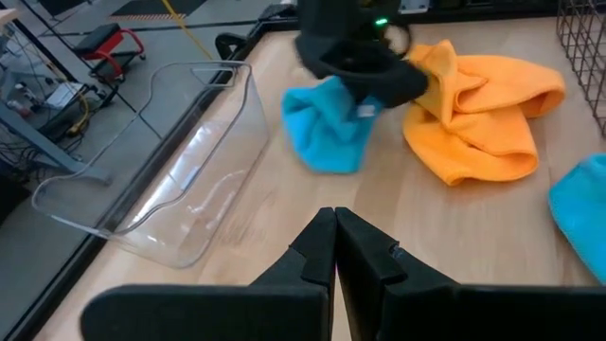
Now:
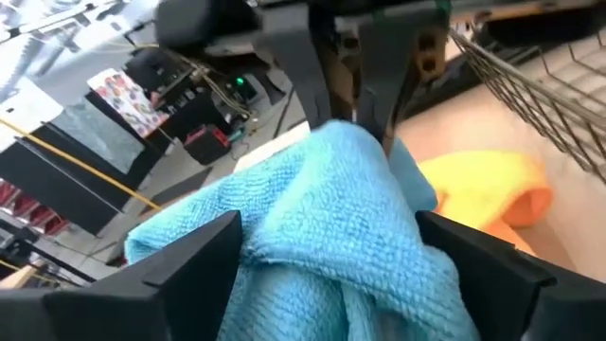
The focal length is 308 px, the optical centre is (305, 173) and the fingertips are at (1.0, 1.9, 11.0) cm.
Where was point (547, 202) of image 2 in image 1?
[554, 105]
